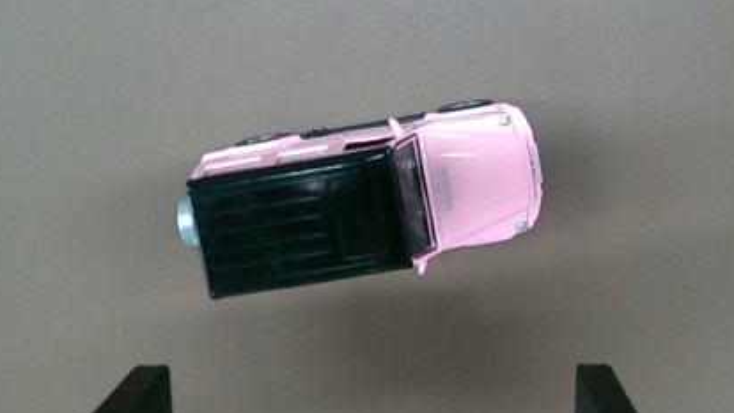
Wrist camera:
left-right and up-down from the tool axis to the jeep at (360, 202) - left by 0.009 m; up by 0.029 m
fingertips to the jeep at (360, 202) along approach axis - 0.068 m
